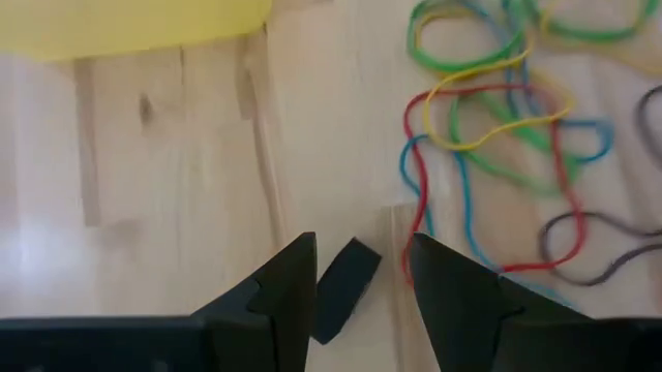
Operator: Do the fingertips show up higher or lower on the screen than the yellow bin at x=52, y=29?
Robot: lower
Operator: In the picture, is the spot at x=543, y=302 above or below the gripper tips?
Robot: below
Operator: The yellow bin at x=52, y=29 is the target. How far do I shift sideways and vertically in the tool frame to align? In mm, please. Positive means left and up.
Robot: 197, 80
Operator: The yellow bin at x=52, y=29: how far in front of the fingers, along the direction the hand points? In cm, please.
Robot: 14.5
